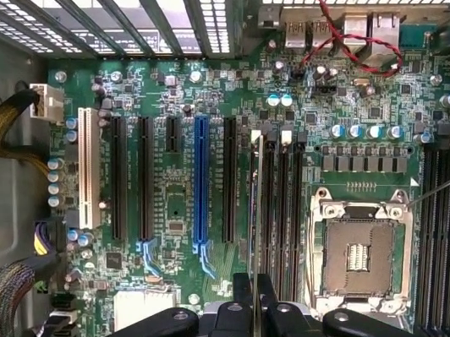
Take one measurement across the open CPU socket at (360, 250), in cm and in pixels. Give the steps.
Actual size: about 6.5 cm
Opposite edges: (322, 251), (411, 250)
Apparent size = sqrt((411 - 322)^2 + (251 - 250)^2) = 89 px
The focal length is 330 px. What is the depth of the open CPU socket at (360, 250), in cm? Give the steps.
Distance from the camera = focal length * actual size / apparent size = 330 * 6.5 / 89 = 24.1 cm
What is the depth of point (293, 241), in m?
0.242
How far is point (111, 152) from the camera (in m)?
0.239
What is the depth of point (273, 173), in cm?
24.0
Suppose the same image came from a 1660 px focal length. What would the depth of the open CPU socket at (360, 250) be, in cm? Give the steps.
Distance from the camera = focal length * actual size / apparent size = 1660 * 6.5 / 89 = 121.2 cm
